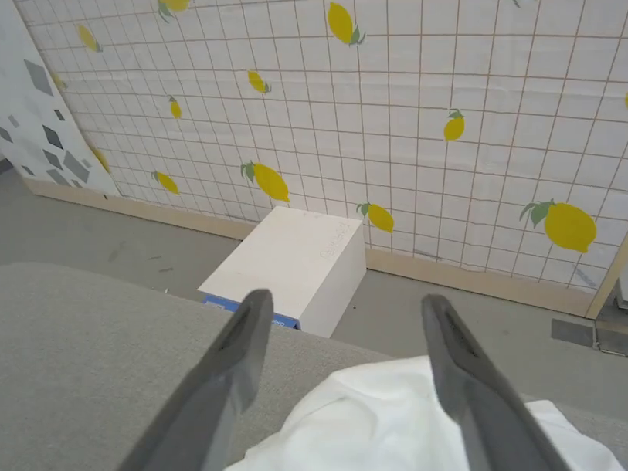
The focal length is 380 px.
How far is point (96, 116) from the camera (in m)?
0.960
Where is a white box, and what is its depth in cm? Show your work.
Location: (298, 258)
Opposite edges: (236, 248), (358, 283)
Apparent span = √((358 − 236)² + (283 − 248)²) = 127 px
Actual span ≈ 27.1 cm
Depth = focal length × actual span / apparent span = 380 × 27.1 / 127 = 81.1 cm
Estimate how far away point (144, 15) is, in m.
0.704
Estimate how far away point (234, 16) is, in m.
0.636
